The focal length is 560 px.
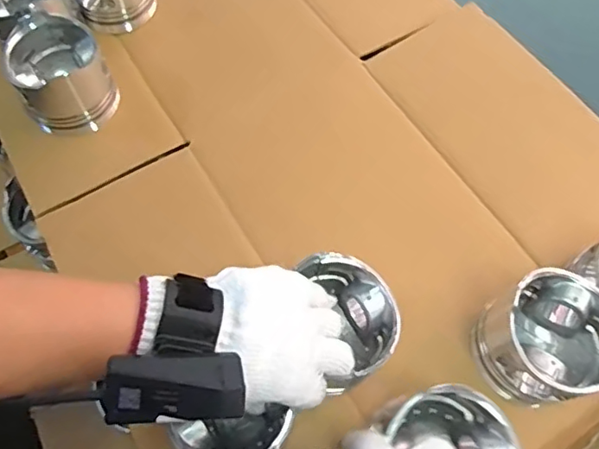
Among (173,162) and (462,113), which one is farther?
(462,113)

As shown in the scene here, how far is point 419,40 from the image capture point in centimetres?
61.7

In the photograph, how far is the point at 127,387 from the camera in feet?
0.927

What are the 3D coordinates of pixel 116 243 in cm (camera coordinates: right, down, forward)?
(-17.7, 1.8, 53.0)

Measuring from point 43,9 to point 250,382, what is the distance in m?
0.413

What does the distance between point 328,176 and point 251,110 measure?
0.377 ft

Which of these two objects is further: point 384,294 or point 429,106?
point 429,106

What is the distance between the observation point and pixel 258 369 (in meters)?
0.337

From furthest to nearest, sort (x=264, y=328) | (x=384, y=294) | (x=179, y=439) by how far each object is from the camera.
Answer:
(x=384, y=294), (x=179, y=439), (x=264, y=328)

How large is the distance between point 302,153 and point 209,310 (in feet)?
1.072

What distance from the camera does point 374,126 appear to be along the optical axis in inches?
24.20

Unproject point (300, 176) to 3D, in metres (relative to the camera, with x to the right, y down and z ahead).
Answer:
(0.000, -0.056, 0.628)

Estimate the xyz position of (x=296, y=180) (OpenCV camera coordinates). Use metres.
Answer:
(-0.004, -0.051, 0.628)

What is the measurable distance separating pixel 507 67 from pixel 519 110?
5.0 cm

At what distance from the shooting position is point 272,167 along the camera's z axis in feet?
2.048

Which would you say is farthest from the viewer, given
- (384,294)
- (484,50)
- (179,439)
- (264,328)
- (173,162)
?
(484,50)

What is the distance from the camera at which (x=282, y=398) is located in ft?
1.146

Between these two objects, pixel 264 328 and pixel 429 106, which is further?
pixel 429 106

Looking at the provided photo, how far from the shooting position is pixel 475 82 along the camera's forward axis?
0.616m

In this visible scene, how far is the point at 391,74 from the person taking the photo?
2.023 ft

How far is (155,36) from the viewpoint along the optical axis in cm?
59.9

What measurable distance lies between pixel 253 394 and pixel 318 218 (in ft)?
1.038

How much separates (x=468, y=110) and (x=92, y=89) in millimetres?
397
